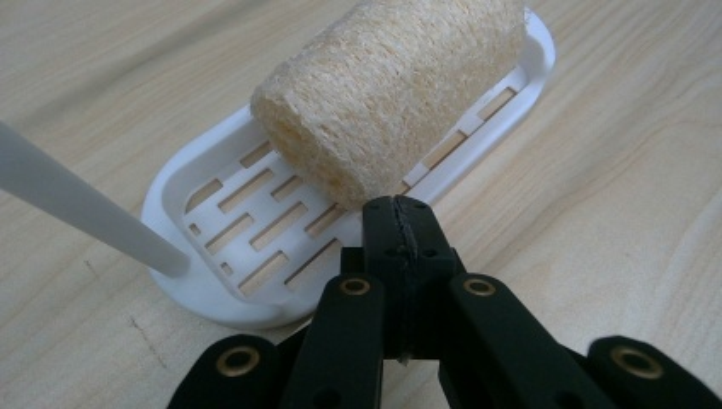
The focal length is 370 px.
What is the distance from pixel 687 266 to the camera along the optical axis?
124 mm

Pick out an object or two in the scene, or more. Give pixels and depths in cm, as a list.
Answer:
- white slotted plastic soap dish (256, 230): 12.3 cm

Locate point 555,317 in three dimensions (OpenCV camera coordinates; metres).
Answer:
(0.061, 0.036, 0.116)

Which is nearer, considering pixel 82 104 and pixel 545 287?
pixel 545 287

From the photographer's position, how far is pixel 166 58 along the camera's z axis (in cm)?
15.6

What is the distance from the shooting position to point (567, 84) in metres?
0.15

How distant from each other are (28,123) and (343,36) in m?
0.13

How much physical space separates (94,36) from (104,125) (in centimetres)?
5.0

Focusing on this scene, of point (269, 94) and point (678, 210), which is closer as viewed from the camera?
point (269, 94)

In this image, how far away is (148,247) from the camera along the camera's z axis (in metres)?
0.09

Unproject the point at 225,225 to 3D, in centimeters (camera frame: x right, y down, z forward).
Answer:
(-4.5, 0.7, 12.4)

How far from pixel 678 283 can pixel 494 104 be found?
8.8 centimetres

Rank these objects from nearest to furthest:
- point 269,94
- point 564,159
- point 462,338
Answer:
1. point 462,338
2. point 269,94
3. point 564,159

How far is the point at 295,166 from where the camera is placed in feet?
0.38

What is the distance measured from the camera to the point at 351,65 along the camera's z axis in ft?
0.30

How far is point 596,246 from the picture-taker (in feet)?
0.41

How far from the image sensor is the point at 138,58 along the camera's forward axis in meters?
0.16

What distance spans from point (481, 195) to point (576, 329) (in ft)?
0.17
